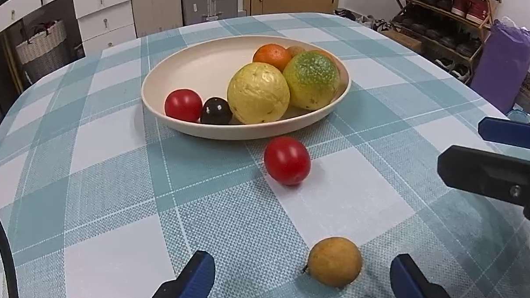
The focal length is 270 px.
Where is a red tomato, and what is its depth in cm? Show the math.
Position in the image: (287, 162)
Opposite edges: (287, 137), (287, 184)
Size in the image = 184 - 137 = 47 px
Physical size ≈ 3.0 cm
Depth = focal length × physical size / size in the image = 270 × 3.0 / 47 = 17.2 cm
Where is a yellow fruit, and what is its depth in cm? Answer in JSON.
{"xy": [258, 91], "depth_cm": 17.5}
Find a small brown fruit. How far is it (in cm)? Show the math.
Position in the image: (334, 264)
Opposite edges: (311, 249), (359, 273)
Size in the image = √((359 - 311)² + (273 - 249)²) = 54 px
Physical size ≈ 2.6 cm
Depth = focal length × physical size / size in the image = 270 × 2.6 / 54 = 13.0 cm
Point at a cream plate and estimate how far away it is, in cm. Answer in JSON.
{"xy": [205, 69], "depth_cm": 26.9}
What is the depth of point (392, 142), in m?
0.218
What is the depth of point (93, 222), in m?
0.139
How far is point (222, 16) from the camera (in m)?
1.374
